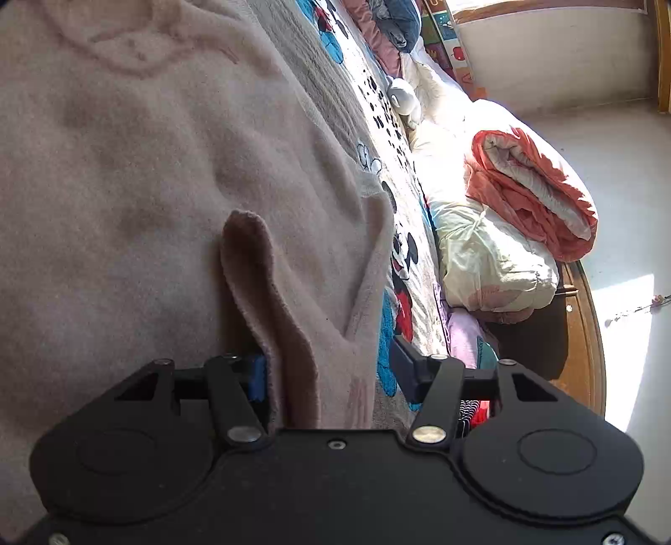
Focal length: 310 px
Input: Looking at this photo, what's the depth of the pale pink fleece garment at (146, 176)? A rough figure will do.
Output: I'd say 114mm.
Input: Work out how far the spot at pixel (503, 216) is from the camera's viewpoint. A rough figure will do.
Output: I'd estimate 783mm.
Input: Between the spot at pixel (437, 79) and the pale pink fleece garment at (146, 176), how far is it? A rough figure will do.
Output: approx 1227mm
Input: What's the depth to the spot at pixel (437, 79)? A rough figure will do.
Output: Roughly 1007mm from the viewpoint.
